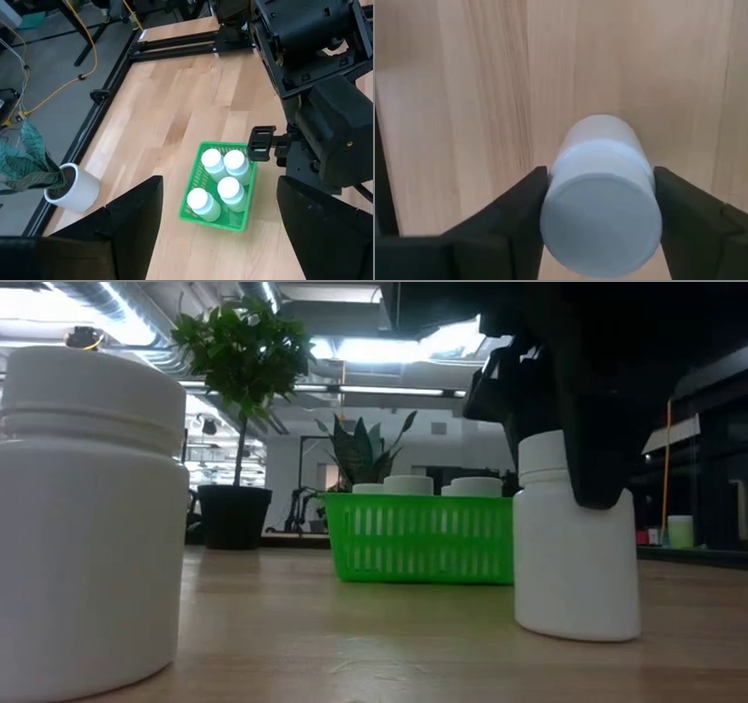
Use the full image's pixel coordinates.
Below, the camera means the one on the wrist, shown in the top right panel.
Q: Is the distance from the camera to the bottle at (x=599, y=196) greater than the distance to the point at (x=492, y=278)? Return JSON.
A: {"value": true}
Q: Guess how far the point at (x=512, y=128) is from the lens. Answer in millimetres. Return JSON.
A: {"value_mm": 153}
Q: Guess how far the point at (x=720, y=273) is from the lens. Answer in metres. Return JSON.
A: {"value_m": 0.060}
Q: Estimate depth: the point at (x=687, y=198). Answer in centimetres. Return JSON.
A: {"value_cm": 7.4}
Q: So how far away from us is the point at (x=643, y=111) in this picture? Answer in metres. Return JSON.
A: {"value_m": 0.138}
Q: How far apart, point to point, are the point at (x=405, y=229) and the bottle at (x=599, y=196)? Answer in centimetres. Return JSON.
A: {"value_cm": 16.4}
